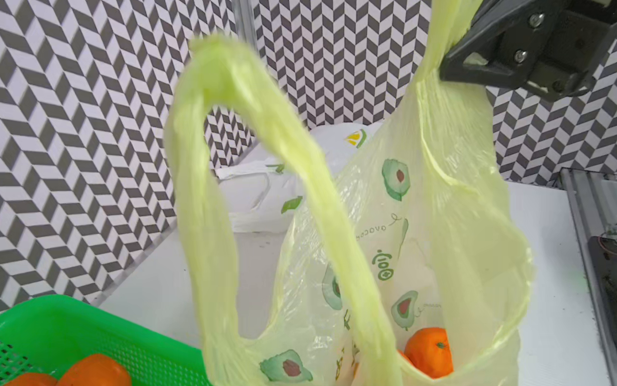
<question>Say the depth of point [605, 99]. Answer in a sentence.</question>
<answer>The camera is 607 mm from point [605, 99].</answer>
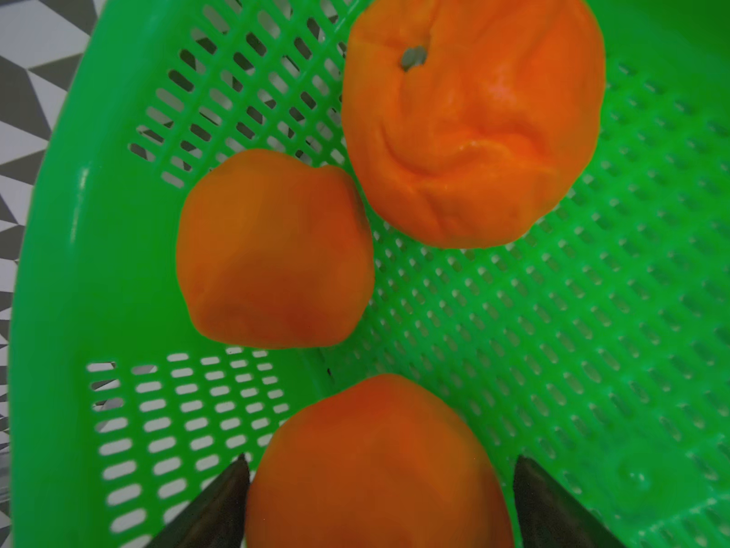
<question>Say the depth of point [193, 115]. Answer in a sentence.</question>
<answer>The camera is 134 mm from point [193, 115].</answer>
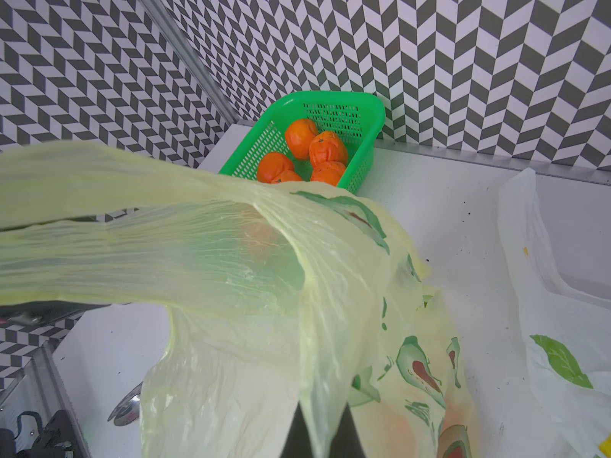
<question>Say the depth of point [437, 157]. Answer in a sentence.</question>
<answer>The camera is 450 mm from point [437, 157].</answer>
